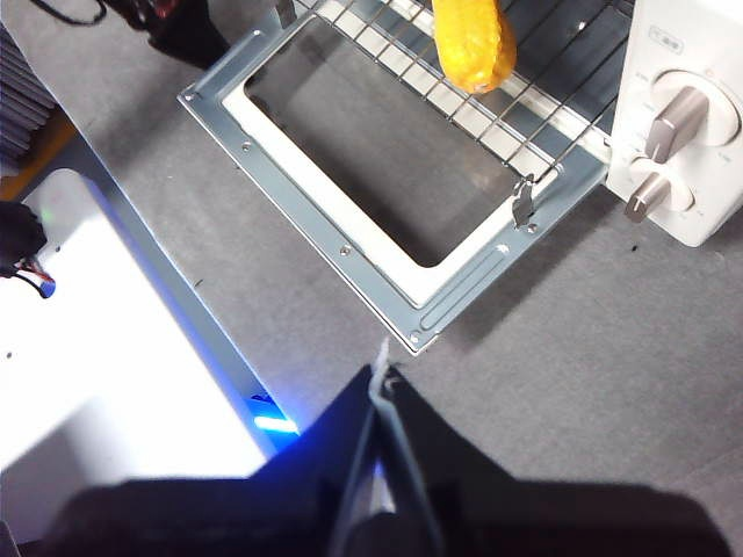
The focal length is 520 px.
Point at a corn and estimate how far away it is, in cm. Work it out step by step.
Pixel: (474, 41)
Edges: (437, 48), (515, 44)
Apparent size = √((515 − 437)² + (48 − 44)²) = 78 px
Actual size ≈ 4.3 cm
Depth = focal length × actual size ÷ apparent size = 520 × 4.3 ÷ 78 = 28.7 cm
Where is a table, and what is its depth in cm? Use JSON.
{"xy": [626, 384], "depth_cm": 32.6}
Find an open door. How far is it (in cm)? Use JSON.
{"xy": [348, 250], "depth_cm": 35.8}
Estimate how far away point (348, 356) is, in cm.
38.5
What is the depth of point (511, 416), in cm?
34.2
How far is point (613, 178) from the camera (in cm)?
31.4
